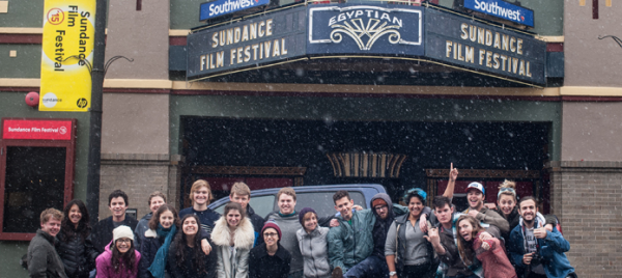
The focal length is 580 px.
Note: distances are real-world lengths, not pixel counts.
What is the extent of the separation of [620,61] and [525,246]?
6696mm

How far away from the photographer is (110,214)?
1109 cm

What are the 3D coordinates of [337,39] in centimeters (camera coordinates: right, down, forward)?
(42, -158, 928)

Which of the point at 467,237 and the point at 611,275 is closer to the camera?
the point at 467,237

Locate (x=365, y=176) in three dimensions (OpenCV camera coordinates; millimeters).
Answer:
(1200, 834, 12859)

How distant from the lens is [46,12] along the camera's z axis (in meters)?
11.2

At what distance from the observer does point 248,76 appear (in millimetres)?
11180

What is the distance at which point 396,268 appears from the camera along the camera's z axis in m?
6.13

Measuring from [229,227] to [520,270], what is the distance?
3115 millimetres

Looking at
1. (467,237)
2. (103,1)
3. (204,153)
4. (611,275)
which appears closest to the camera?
(467,237)

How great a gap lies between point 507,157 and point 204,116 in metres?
6.65

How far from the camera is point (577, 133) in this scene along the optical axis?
36.1ft

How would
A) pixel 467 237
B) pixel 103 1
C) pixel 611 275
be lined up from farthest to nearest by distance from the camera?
1. pixel 611 275
2. pixel 103 1
3. pixel 467 237

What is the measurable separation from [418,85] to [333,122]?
94.0 inches

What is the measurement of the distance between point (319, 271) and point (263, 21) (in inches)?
208

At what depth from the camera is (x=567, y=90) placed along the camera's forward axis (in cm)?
1100

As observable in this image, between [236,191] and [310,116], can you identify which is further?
[310,116]

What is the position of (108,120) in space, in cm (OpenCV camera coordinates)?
(-387, -35, 1112)

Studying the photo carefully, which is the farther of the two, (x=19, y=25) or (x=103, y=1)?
(x=19, y=25)

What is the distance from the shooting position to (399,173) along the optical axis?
1303cm

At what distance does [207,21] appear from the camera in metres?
11.1

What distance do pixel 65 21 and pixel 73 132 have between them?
2.14m

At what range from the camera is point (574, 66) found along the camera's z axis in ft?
36.3
